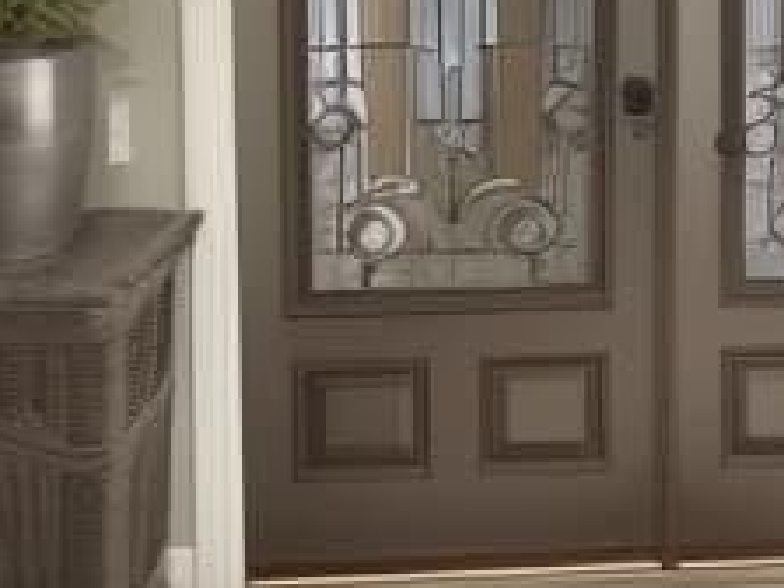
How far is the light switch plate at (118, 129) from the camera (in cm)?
371.3
